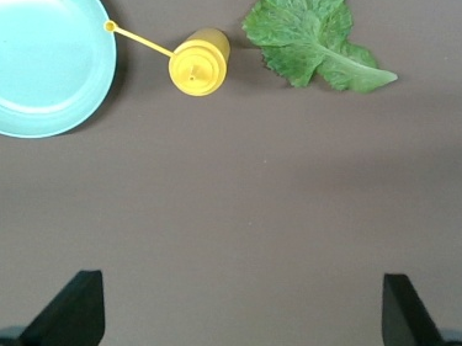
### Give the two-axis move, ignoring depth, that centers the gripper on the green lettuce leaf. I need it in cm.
3.6cm to the right, 11.4cm up

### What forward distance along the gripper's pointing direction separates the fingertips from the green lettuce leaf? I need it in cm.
36.6cm

